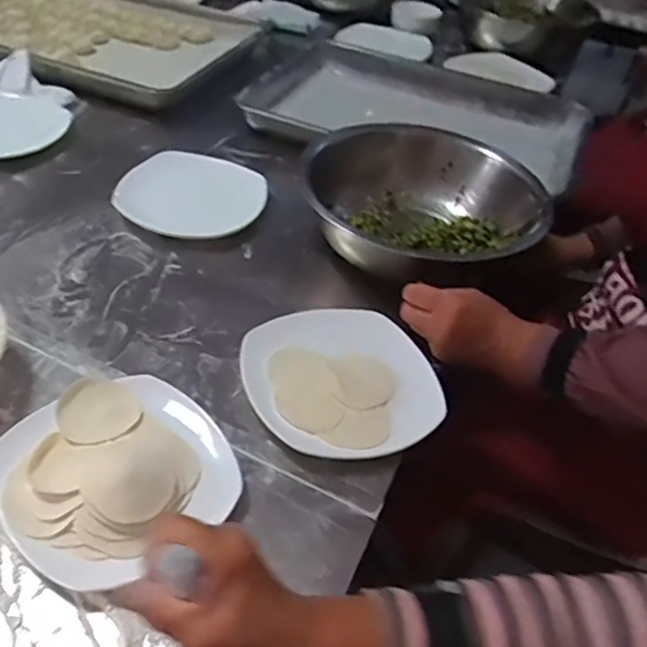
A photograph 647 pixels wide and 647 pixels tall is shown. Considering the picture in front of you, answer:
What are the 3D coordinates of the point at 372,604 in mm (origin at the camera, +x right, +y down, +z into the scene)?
(30, 174, 353)

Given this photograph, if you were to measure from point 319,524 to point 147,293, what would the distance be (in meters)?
0.32

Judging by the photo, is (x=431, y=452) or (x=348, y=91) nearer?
(x=431, y=452)

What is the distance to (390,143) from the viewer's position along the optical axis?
0.82 m

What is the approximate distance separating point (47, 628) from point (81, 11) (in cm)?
122.2

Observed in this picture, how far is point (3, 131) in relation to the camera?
0.81m

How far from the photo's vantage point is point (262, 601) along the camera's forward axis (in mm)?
313

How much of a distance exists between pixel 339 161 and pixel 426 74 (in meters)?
0.41

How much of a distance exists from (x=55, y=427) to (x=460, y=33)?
1329mm

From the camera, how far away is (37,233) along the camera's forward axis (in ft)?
2.22

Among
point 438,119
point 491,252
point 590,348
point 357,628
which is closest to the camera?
point 357,628

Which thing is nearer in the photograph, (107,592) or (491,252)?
(107,592)

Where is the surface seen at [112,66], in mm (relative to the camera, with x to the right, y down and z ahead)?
(-405, -485, 1116)

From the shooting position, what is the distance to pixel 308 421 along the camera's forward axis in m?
0.52

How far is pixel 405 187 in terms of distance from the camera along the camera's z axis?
0.84 metres

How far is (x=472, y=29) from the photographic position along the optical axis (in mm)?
1386

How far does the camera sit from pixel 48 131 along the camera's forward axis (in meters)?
0.84

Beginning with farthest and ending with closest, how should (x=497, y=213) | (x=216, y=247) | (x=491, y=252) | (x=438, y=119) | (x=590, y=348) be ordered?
(x=438, y=119) > (x=497, y=213) > (x=216, y=247) > (x=491, y=252) > (x=590, y=348)

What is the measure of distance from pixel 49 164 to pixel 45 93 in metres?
0.21

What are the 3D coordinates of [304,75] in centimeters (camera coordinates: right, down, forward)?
(-4.4, -47.1, 118.0)

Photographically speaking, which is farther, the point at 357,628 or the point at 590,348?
the point at 590,348

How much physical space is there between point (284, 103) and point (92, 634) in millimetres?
1085

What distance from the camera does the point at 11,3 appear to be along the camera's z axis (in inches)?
45.38
